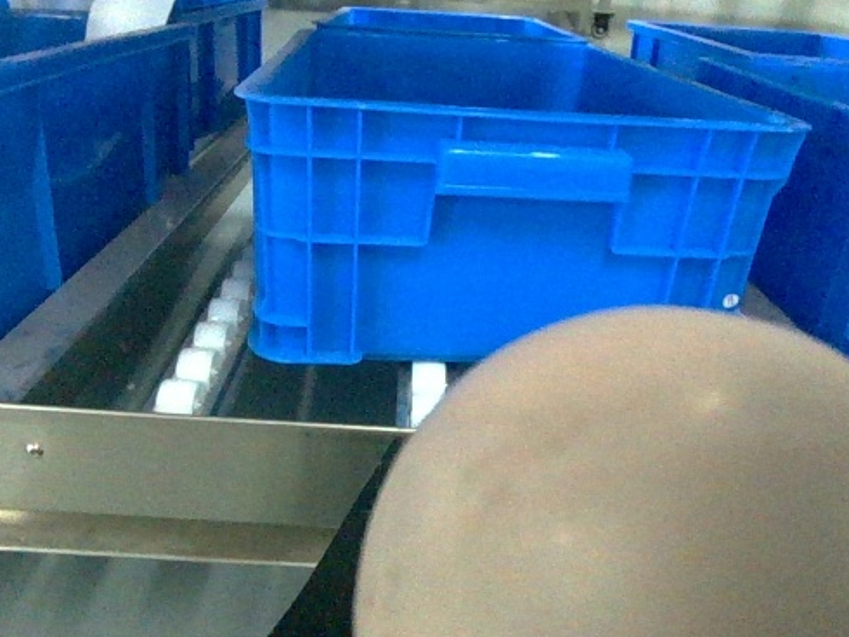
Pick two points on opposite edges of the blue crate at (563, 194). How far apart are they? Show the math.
True size ≈ 29.8 cm
Opposite edges: (255, 194), (773, 194)
Apparent size = 773 - 255 = 518 px
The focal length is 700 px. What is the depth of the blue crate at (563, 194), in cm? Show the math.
Distance from the camera = focal length · true size / apparent size = 700 · 29.8 / 518 = 40.3 cm
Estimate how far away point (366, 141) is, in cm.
37.4
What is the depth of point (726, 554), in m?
0.066
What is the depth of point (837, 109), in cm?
47.7
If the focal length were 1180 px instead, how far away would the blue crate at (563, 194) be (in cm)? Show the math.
Distance from the camera = focal length · true size / apparent size = 1180 · 29.8 / 518 = 67.9 cm
